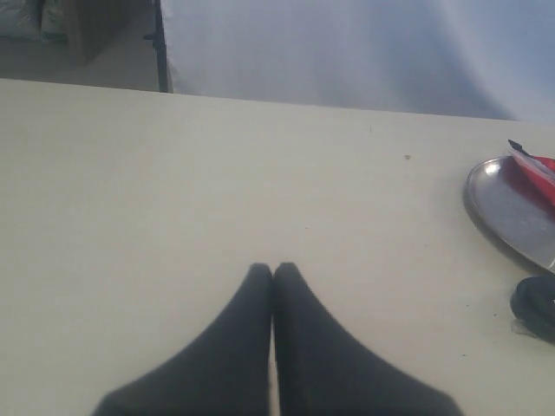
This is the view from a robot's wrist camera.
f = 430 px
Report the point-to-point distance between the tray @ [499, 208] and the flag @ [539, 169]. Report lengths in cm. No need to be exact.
9
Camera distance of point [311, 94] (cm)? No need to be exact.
93
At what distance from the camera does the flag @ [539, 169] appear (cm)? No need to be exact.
51
